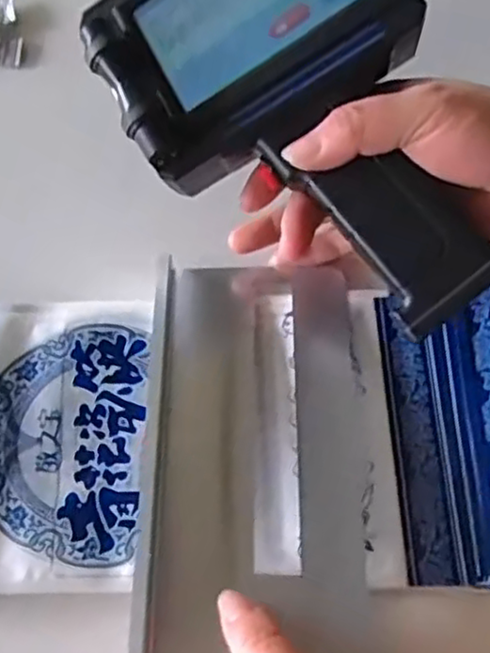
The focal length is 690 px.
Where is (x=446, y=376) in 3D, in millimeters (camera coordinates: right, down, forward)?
(101, 27, 355)

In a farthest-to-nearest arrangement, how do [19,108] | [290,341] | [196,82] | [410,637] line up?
[19,108]
[290,341]
[196,82]
[410,637]

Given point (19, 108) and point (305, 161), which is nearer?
point (305, 161)

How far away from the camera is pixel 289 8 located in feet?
1.075

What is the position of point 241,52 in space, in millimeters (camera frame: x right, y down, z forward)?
(-3, -123, 331)

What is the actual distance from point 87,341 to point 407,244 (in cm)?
16.9

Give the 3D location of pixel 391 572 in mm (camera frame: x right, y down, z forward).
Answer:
(67, 114, 310)

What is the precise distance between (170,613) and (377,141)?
221 millimetres

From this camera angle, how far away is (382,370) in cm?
35.7

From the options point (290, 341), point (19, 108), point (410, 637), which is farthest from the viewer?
point (19, 108)

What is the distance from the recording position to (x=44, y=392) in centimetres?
35.1

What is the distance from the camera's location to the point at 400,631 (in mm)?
300

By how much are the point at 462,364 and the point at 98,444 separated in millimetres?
190

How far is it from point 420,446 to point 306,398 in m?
0.061

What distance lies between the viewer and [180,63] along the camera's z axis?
0.334 m

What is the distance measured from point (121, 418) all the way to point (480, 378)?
0.184 meters

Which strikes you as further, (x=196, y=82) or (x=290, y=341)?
(x=290, y=341)

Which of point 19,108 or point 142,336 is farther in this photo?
point 19,108

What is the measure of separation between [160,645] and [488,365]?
0.211m

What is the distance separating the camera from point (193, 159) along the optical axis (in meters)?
0.329

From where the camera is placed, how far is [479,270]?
0.310 meters

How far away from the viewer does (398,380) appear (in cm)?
35.5

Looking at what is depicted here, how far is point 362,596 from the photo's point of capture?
30.5cm
